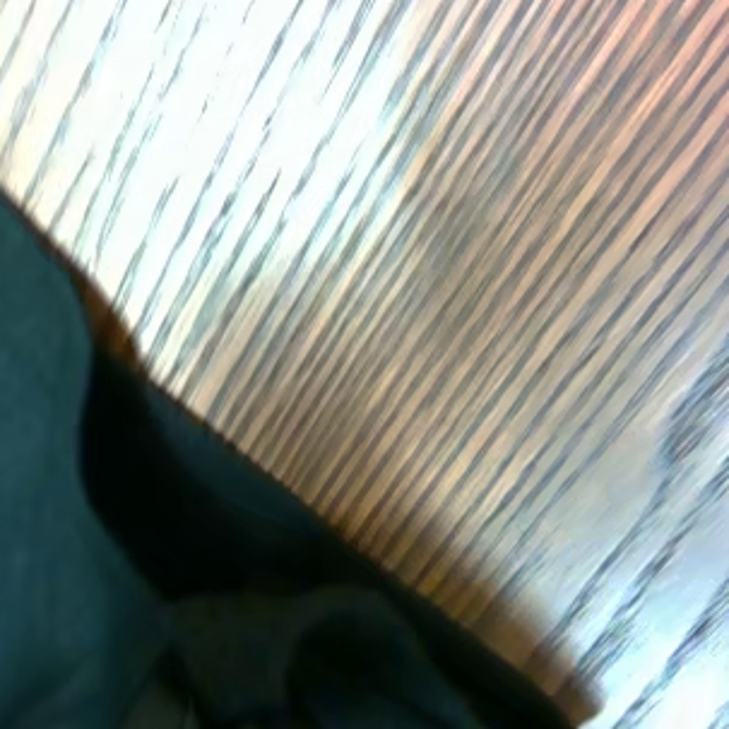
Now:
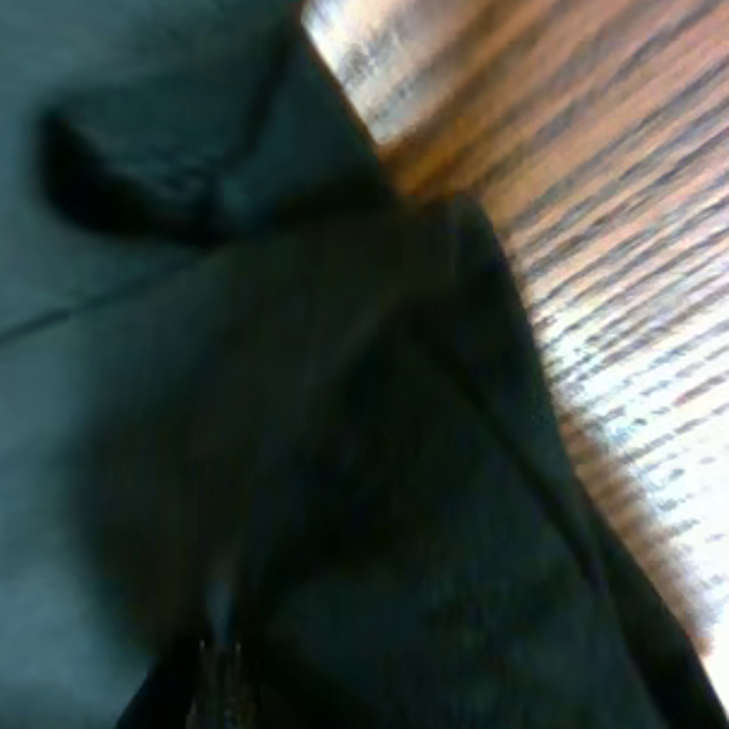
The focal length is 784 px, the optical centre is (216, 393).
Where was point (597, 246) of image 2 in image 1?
[253, 426]
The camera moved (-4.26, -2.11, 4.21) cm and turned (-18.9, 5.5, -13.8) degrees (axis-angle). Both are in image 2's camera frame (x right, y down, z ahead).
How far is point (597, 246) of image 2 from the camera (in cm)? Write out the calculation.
Same point in image 1: (253, 426)
Lens distortion: small
Without the rotation = (253, 426) rotated by (18.9, -5.5, 13.8) degrees = (201, 162)
Shift in x = 201 − 597 = -396 px
Pixels from centre = 201 − 216 = -15 px
Depth = (focal length × move right − pixels from centre × move ahead) / shift = (784 × (-4.26) − (-15) × 4.21) / (-396) = (-3339.84 − (-63.15)) / (-396) = -3276.69 / (-396) = 8.3 cm
